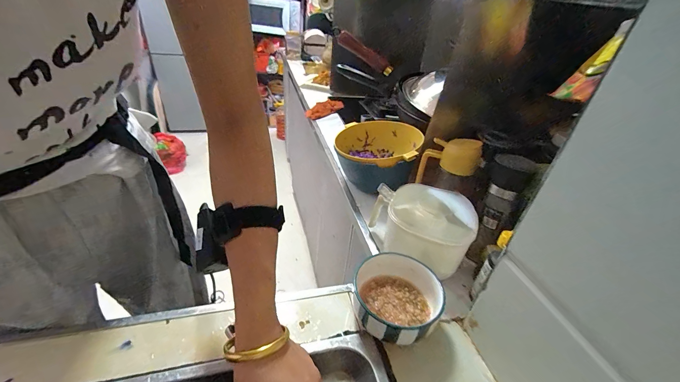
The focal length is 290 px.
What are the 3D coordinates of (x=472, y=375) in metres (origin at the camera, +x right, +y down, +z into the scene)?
(0.164, 0.229, 0.360)

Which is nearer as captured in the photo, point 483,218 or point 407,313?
point 407,313

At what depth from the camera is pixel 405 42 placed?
46.05 inches

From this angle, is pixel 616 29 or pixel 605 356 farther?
pixel 616 29

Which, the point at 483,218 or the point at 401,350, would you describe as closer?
the point at 401,350

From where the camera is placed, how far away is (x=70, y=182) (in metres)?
0.329

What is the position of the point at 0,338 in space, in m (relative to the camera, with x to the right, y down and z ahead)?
(-0.404, 0.176, 0.346)

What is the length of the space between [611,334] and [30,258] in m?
0.563

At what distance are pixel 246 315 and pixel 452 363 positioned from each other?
0.882 ft

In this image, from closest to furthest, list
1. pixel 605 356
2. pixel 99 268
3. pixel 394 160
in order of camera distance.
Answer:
pixel 605 356, pixel 99 268, pixel 394 160

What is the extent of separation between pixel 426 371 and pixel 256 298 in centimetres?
23.5

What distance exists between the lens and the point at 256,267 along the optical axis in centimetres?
28.2

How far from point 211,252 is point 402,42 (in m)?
1.170

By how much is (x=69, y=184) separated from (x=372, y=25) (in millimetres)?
1370

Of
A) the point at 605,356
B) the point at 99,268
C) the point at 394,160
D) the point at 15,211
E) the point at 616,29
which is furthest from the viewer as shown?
the point at 394,160

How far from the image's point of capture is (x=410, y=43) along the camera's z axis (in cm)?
114.3

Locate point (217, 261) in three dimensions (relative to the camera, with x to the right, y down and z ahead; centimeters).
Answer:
(-13.4, 7.7, 31.8)

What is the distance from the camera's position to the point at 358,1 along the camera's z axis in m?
1.441

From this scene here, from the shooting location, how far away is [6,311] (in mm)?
326

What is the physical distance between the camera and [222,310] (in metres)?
0.400

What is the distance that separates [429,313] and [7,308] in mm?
502

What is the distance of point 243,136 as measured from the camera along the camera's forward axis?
29.7cm

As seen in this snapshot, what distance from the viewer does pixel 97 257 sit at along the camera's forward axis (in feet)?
1.333
